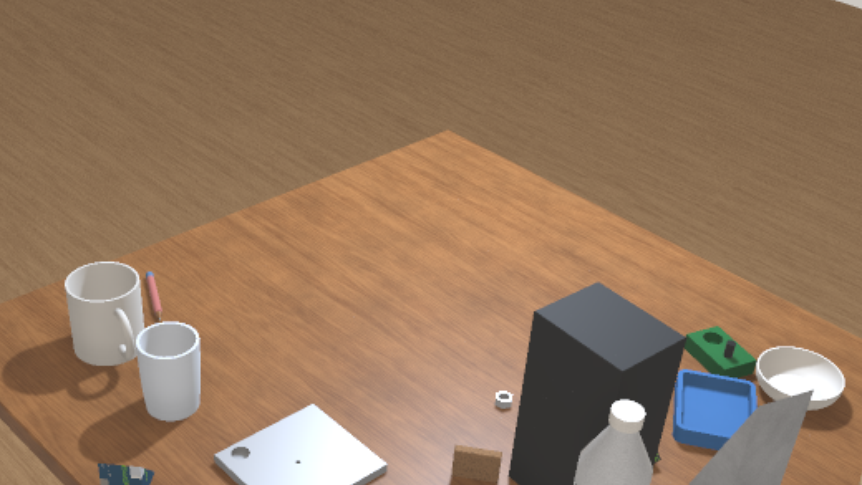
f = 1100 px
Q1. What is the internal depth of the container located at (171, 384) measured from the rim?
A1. 8cm

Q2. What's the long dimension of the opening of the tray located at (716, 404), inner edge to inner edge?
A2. 10cm

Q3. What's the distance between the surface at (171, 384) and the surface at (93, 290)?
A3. 21cm

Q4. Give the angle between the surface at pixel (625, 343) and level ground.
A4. 0 deg

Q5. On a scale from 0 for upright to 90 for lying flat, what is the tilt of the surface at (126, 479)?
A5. 0 deg

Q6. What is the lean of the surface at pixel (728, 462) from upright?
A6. 0 deg

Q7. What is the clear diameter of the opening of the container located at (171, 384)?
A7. 6cm

